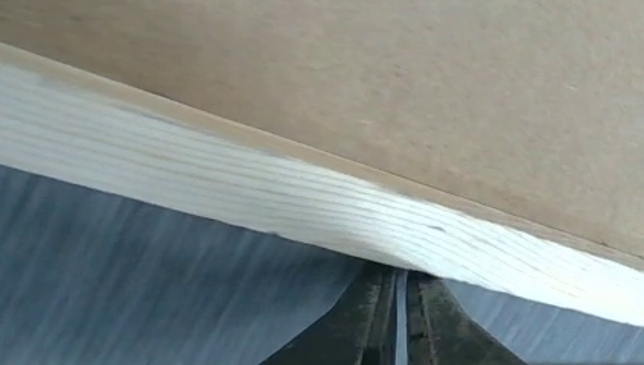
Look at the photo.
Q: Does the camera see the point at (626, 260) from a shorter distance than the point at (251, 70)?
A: No.
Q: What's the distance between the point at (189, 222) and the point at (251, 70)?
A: 3.2cm.
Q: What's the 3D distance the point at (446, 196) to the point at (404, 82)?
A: 3.0cm.
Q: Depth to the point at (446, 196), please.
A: 15.0cm.
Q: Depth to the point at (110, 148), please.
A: 11.7cm.
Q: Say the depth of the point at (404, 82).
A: 13.6cm.
